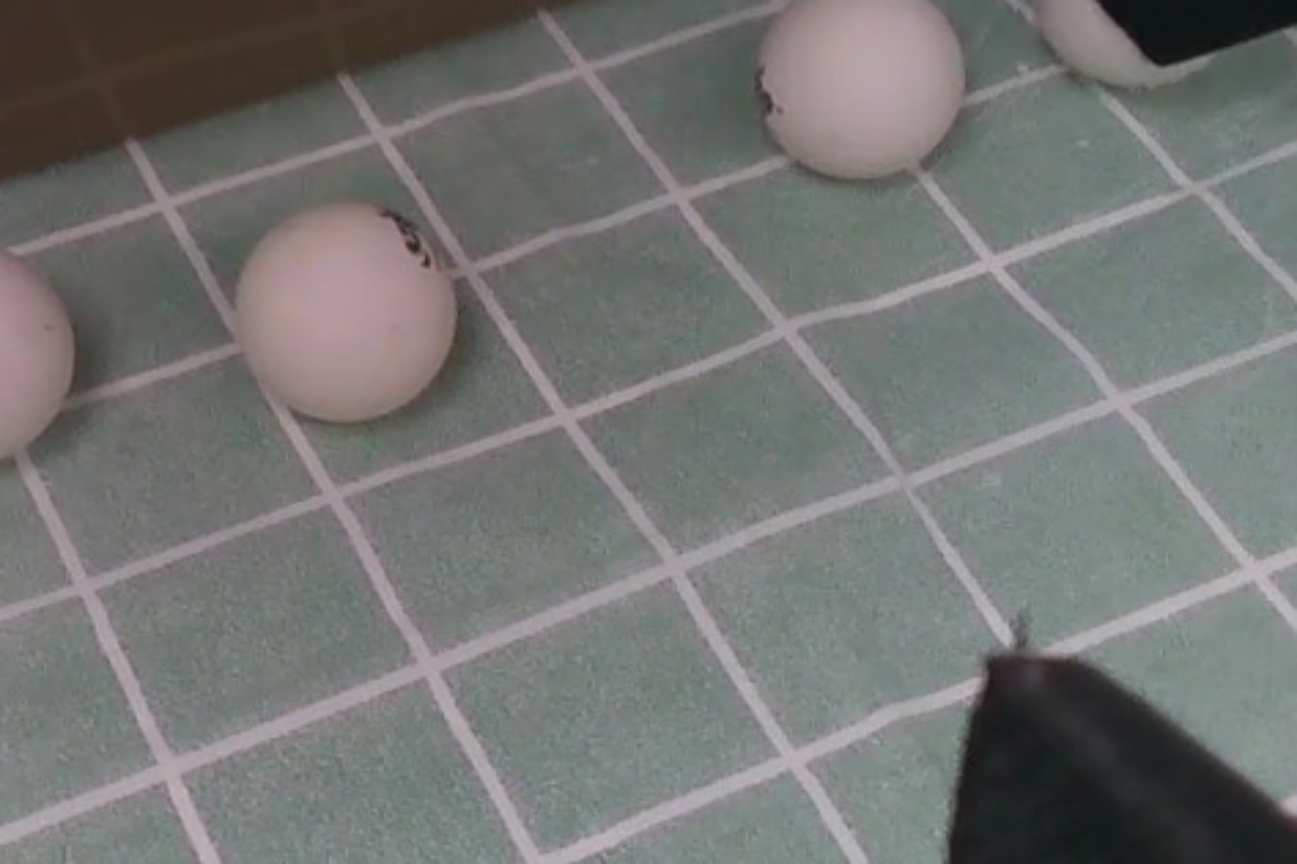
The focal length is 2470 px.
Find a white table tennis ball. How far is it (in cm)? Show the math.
Position in the image: (338, 286)
Edges: (268, 235), (423, 391)
Span in the image = sqrt((423 - 268)**2 + (391 - 235)**2) = 220 px
Physical span ~ 3.9 cm
Distance from the camera = focal length * physical span / span in the image = 2470 * 3.9 / 220 = 43.8 cm
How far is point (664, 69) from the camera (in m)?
0.520
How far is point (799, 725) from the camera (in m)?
0.414
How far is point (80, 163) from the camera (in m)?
0.495
